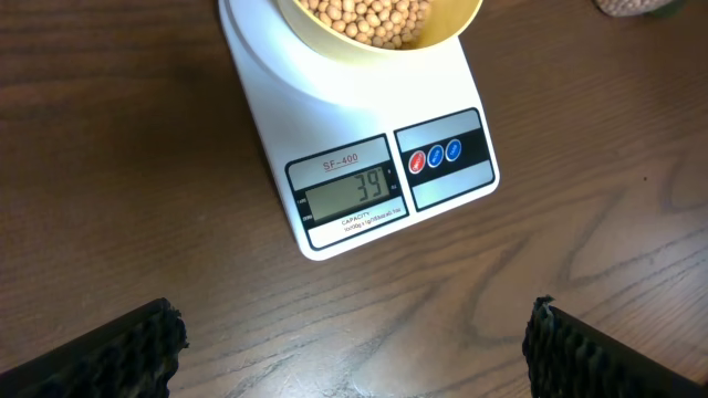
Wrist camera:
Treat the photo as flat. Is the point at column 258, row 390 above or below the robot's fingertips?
Below
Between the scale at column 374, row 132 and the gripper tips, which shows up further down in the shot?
The gripper tips
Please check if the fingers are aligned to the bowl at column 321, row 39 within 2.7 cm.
No
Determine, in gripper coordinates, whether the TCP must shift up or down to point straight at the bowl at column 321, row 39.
up
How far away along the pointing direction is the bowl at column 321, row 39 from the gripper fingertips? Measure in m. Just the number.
0.116
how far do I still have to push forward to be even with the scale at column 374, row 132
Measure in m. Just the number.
0.150
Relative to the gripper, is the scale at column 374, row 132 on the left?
No
